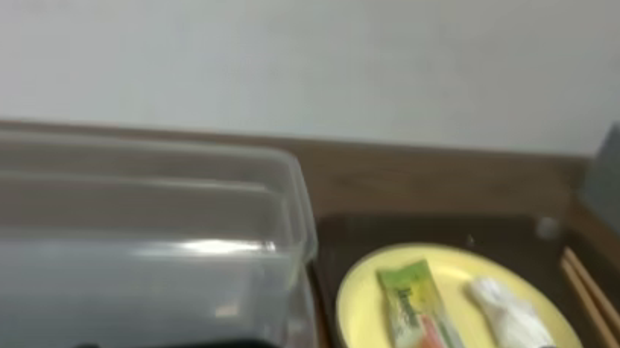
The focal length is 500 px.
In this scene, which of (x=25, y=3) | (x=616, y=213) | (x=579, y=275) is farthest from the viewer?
(x=616, y=213)

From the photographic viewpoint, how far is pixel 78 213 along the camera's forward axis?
15.27 inches

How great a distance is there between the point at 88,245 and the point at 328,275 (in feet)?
0.653

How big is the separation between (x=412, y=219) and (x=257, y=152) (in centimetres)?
19.1

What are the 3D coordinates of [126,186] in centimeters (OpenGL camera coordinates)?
(-14.2, -1.0, -38.3)

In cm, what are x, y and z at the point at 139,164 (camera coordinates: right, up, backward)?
(-13.0, 0.6, -37.7)

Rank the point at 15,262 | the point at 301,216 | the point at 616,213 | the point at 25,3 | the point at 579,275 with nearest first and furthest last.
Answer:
the point at 301,216 → the point at 15,262 → the point at 579,275 → the point at 25,3 → the point at 616,213

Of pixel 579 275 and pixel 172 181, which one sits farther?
pixel 579 275

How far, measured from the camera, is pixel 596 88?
2.219 feet

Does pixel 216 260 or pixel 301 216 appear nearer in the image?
pixel 301 216

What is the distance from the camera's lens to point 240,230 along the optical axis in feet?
1.352

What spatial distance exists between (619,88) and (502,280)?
0.427 metres

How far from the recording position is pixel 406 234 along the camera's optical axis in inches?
18.96

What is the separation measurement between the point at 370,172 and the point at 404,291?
0.221 meters

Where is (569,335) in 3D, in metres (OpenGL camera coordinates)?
(0.197, -0.122, -0.364)

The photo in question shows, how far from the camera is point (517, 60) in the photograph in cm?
63.7

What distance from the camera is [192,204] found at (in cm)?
39.7

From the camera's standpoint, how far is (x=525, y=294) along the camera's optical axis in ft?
1.328

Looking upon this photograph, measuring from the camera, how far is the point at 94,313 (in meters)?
0.343

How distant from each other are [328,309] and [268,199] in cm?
9.8

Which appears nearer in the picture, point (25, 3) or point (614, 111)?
point (25, 3)

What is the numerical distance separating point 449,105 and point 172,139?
0.356 metres

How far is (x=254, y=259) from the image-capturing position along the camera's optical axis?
16.06 inches
